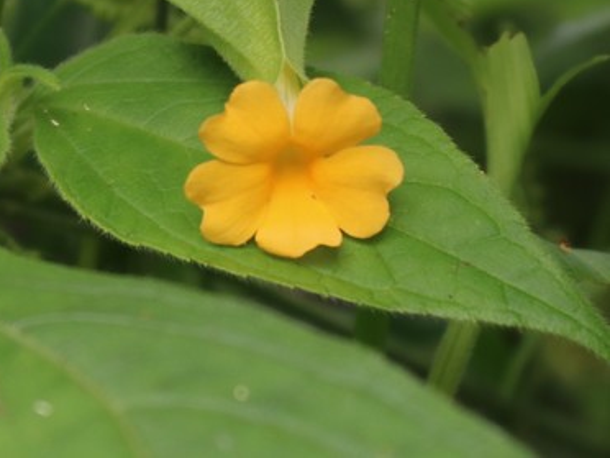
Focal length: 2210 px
| point-to-point distance the yellow flower seen at x=292, y=169–the pointed green bract seen at x=248, y=2 | 2.9 cm |
| width of the yellow flower seen at x=292, y=169 | 3.3 cm |
